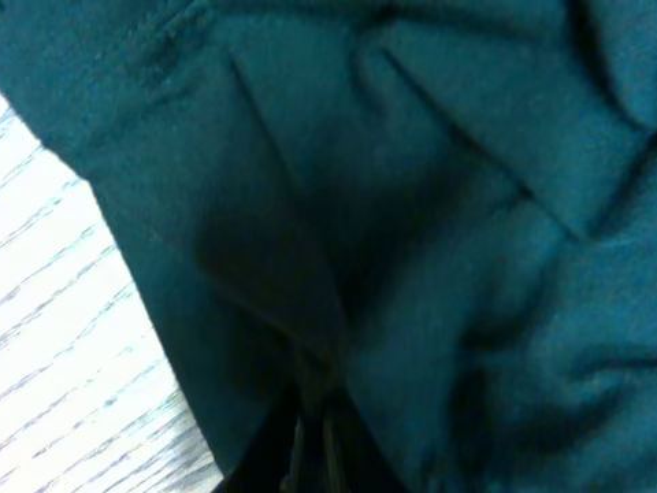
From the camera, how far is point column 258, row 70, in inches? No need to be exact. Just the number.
4
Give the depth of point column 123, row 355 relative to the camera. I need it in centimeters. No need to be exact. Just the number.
12
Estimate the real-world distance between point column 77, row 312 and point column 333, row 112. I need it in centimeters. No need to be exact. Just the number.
8
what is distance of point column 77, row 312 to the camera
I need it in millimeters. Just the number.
113
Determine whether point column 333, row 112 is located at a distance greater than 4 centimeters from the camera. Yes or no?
yes
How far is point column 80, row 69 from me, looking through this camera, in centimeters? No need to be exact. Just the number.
9
